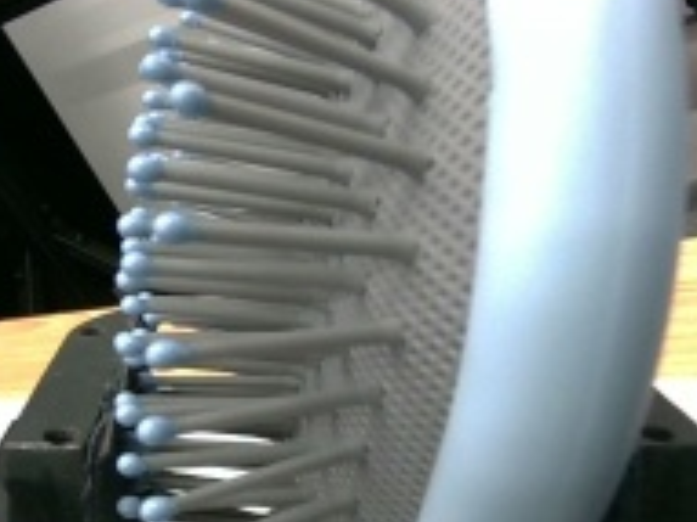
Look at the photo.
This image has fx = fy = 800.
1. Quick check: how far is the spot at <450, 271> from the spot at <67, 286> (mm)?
1480mm
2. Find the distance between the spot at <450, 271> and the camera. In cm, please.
6.4cm
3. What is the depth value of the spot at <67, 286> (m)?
1.443m
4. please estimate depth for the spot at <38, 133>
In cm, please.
136.4cm
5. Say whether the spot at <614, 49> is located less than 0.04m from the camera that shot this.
no
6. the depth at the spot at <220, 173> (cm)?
7.9cm
